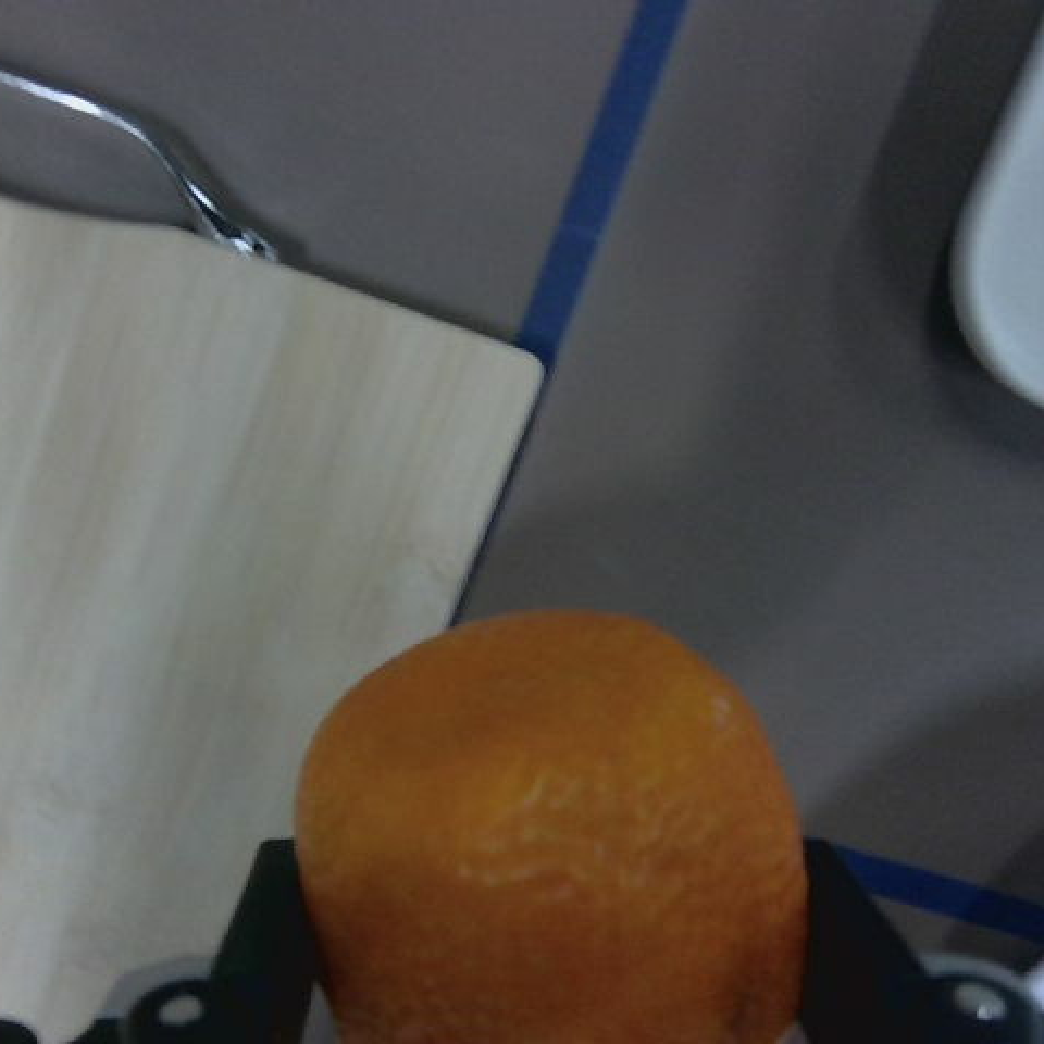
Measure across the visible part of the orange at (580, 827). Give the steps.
Physical size ≈ 6.7 cm
Edges: (296, 827), (799, 827)
Apparent size = 799 − 296 = 503 px
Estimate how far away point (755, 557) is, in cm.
22.5
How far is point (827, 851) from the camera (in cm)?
14.7
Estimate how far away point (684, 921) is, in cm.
12.0
